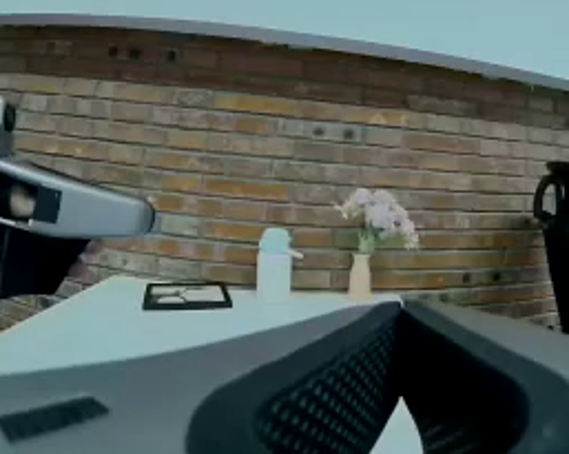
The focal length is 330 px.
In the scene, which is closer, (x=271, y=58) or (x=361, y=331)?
(x=361, y=331)

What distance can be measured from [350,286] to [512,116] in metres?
0.717

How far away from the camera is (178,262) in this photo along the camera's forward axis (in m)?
0.986

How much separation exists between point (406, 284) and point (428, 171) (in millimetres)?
334

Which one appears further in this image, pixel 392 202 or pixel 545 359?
pixel 392 202

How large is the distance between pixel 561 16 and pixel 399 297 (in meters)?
1.007

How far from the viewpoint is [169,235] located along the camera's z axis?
97.7 centimetres

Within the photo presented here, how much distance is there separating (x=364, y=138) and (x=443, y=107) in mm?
262

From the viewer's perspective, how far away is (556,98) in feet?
2.632

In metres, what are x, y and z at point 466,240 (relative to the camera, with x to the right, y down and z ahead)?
(0.522, 0.061, 0.907)

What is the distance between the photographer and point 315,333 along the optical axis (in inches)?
3.99

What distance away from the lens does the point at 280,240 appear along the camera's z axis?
33.81 inches

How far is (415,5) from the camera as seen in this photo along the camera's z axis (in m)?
0.678

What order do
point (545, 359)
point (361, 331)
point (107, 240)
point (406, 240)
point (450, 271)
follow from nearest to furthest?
point (545, 359)
point (361, 331)
point (406, 240)
point (450, 271)
point (107, 240)

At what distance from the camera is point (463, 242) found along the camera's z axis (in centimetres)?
90.7

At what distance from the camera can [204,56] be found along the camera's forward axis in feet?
2.928

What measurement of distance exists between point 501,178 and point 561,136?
0.290 meters

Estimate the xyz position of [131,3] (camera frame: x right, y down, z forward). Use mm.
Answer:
(-425, -518, 747)

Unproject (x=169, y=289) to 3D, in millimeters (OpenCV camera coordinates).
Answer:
(-293, 160, 917)

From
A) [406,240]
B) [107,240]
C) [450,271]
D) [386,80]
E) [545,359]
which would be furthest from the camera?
[107,240]

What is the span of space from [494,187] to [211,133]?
842 mm

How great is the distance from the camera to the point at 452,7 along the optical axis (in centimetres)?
66.8

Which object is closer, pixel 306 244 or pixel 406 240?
pixel 406 240
